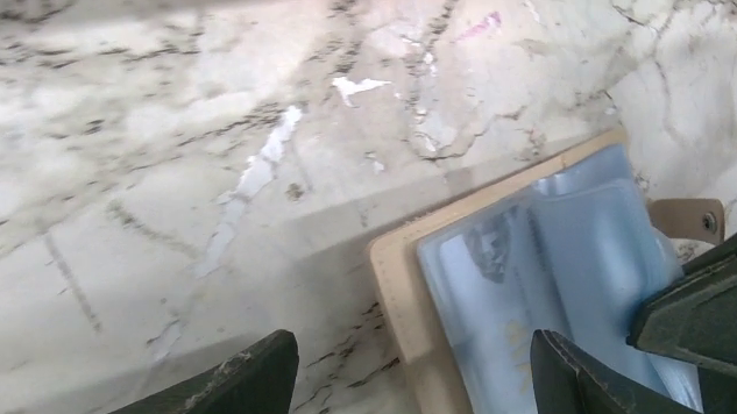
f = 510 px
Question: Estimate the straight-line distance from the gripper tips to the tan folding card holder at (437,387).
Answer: 0.035 meters

